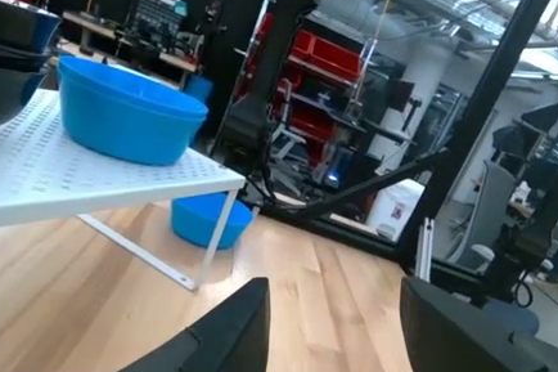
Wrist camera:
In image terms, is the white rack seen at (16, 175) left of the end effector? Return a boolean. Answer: true
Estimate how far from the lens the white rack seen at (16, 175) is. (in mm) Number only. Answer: 232
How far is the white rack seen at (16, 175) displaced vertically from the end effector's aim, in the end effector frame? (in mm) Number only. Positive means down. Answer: -3
